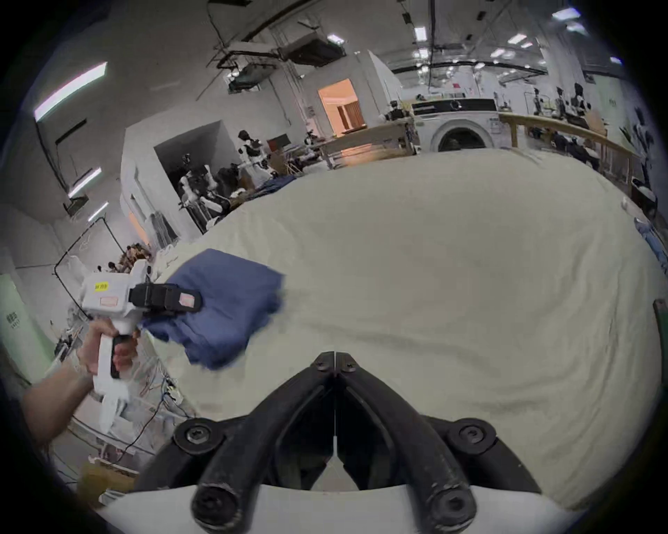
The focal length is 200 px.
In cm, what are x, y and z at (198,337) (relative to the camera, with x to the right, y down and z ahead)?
(-18.5, 9.6, 21.8)

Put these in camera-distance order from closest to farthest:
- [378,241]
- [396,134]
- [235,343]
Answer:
[235,343]
[378,241]
[396,134]

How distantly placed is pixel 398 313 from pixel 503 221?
26.6 centimetres

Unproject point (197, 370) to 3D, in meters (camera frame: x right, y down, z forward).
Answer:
(-0.205, 0.154, 0.225)

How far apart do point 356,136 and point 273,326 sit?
1506 millimetres

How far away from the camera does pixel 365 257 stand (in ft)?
1.019

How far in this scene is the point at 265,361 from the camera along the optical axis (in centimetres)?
21.7

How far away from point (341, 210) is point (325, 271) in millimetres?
226

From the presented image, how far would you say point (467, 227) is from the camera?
0.281m

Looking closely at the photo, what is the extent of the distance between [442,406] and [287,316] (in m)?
0.216

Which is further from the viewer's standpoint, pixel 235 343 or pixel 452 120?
pixel 452 120

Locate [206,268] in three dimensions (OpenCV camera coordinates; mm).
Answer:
(-207, 2, 279)

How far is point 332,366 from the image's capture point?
88mm

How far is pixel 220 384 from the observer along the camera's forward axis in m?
0.201

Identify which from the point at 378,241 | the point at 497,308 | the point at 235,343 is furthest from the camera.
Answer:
the point at 378,241

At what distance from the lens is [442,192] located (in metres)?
0.402

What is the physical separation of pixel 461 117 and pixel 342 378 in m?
1.363

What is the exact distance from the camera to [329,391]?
80mm

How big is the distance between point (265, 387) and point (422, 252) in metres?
0.276

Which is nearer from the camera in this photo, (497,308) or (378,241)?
(497,308)

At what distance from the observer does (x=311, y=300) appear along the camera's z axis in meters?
0.276

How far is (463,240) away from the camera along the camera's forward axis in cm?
26.5

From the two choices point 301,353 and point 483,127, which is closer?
point 301,353
